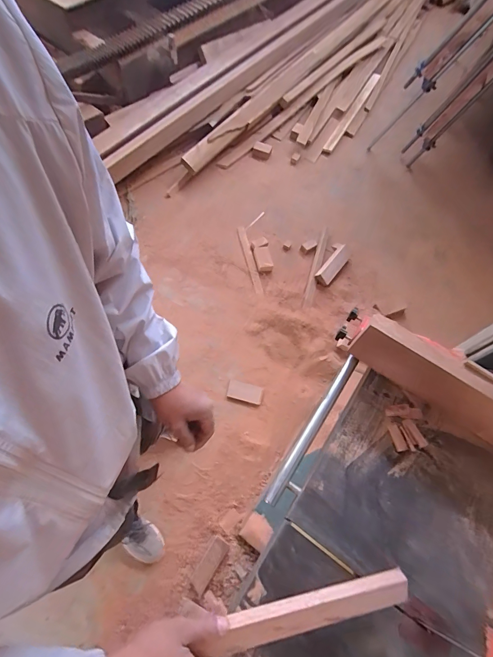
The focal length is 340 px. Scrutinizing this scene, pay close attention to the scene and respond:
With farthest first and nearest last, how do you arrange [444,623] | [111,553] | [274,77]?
[274,77] > [111,553] > [444,623]

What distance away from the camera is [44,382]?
0.248m

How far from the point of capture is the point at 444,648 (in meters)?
0.475

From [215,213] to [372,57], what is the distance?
57.61 inches

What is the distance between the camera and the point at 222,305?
1.622 metres

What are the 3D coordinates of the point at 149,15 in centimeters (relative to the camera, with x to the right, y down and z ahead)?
(-42.9, -138.6, 151.7)

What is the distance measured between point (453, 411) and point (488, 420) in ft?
0.177

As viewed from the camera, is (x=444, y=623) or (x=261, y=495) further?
(x=261, y=495)

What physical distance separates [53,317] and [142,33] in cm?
187.1

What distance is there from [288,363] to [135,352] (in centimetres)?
115.0

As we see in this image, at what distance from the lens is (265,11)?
158.3 centimetres

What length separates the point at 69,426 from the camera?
28.8cm

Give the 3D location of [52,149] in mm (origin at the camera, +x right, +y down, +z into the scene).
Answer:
(-122, -113, 216)

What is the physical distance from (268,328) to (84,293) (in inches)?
52.65

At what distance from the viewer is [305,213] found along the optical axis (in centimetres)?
183.0

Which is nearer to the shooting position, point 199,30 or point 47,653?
point 47,653

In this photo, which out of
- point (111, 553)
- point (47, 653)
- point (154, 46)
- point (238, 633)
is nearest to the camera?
point (47, 653)

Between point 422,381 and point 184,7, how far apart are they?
73.17 inches

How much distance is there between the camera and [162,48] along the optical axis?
1.550 metres

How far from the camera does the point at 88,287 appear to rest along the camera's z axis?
0.275m

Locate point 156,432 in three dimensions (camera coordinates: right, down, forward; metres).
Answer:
(-0.238, 0.276, 0.907)

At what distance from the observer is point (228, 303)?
1.626 meters

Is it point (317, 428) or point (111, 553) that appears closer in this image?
point (317, 428)
